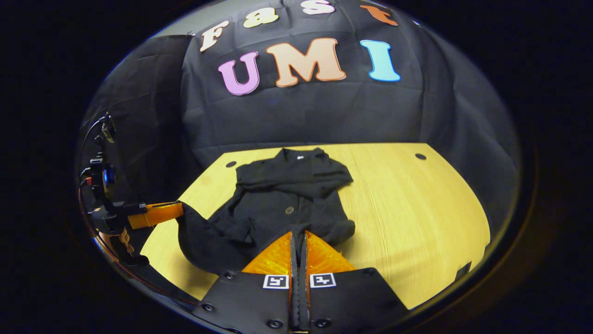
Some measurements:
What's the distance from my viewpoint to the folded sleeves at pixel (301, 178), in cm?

Approx. 42.7 centimetres

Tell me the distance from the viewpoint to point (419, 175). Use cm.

Approx. 39.8 centimetres

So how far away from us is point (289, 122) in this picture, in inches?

Approx. 30.8 inches

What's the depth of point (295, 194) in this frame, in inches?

Approx. 15.7 inches

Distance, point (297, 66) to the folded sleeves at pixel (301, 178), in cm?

Approx. 64.8 centimetres

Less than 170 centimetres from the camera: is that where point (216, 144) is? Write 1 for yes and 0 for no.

1

